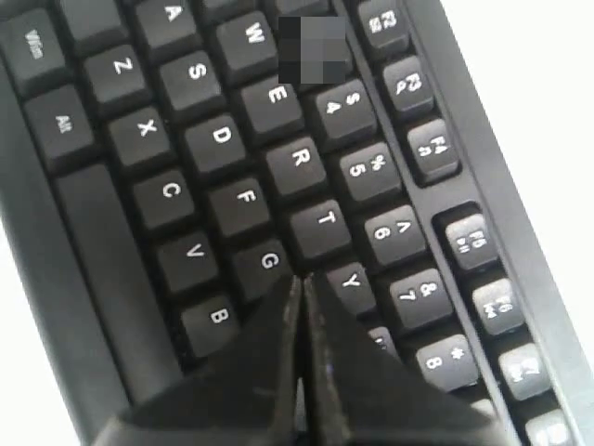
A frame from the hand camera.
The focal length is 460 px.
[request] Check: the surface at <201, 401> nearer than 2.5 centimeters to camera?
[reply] no
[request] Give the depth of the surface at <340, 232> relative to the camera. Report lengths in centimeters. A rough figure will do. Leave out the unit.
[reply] 13
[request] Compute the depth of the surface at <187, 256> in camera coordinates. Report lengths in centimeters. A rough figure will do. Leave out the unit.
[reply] 13
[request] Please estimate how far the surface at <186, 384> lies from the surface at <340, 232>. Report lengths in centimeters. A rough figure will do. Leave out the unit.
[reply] 7
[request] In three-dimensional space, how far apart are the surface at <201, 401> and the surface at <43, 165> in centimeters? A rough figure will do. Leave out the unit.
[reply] 10
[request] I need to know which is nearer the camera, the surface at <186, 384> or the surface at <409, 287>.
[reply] surface at <186, 384>
